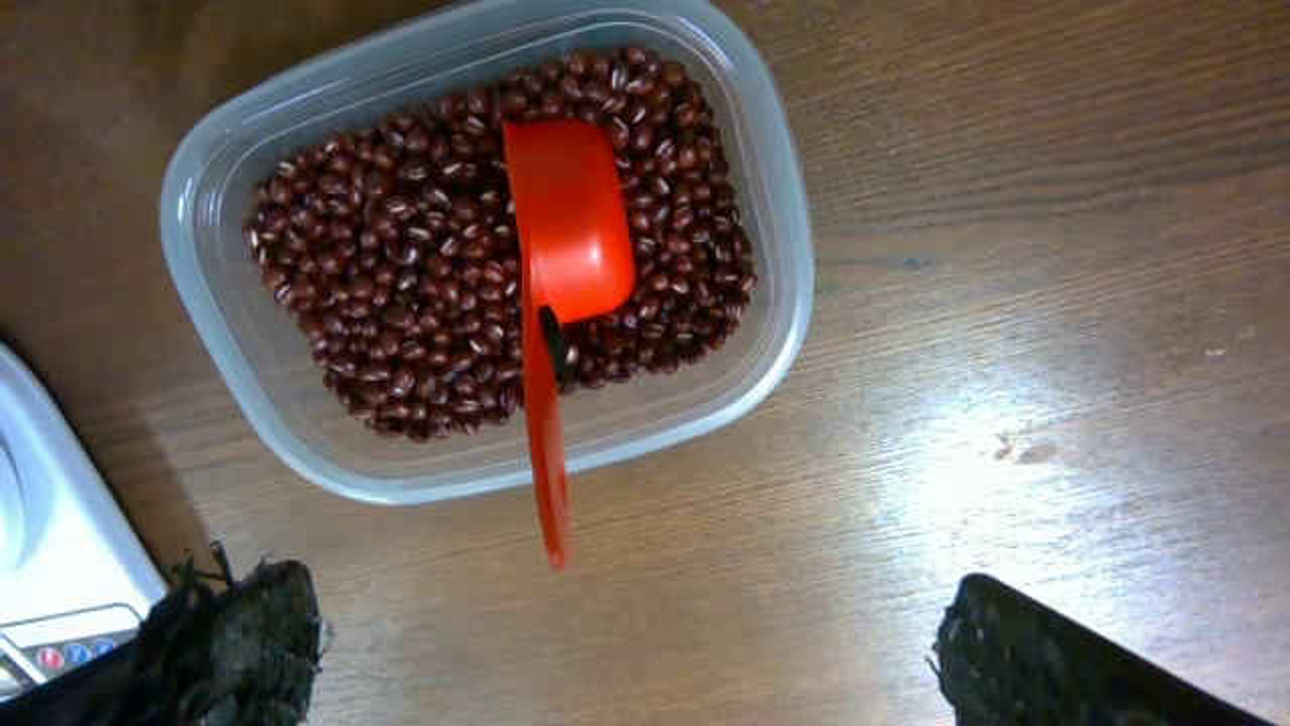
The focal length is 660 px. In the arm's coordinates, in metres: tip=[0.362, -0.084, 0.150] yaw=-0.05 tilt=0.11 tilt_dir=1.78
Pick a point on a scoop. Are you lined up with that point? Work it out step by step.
Scoop: pixel (575, 243)
Spot straight below the gripper: (651, 360)
Gap right in the image ~ -0.019 m
Gap up in the image ~ 0.038 m
Image right, in the arm's axes = (cos(yaw), sin(yaw)) = (cos(-0.05), sin(-0.05)) = (0.999, -0.050)
Image up, in the arm's axes = (-sin(yaw), cos(yaw)) = (0.050, 0.999)
Move = gap right * image right + gap up * image up = -0.019 * (0.999, -0.050) + 0.038 * (0.050, 0.999) = (-0.017, 0.039) m
New position = tip + move = (0.362, -0.084) + (-0.017, 0.039) = (0.345, -0.045) m
Distance to move = sqrt((-0.017)**2 + 0.039**2) = 0.043 m
Lined up (within 0.02 m)? 0.043 >= 0.02, so no
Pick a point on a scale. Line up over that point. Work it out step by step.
Scale: pixel (83, 585)
Spot straight below the gripper: (651, 360)
Gap right in the image ~ -0.237 m
Gap up in the image ~ -0.116 m
Image right, in the arm's axes = (cos(yaw), sin(yaw)) = (cos(-0.05), sin(-0.05)) = (0.999, -0.050)
Image up, in the arm's axes = (-sin(yaw), cos(yaw)) = (0.050, 0.999)
Move = gap right * image right + gap up * image up = -0.237 * (0.999, -0.050) + (-0.116) * (0.050, 0.999) = (-0.243, -0.104) m
New position = tip + move = (0.362, -0.084) + (-0.243, -0.104) = (0.119, -0.188) m
Distance to move = sqrt((-0.243)**2 + (-0.104)**2) = 0.264 m
Already lined up (within 0.02 m)? 0.264 >= 0.02, so no
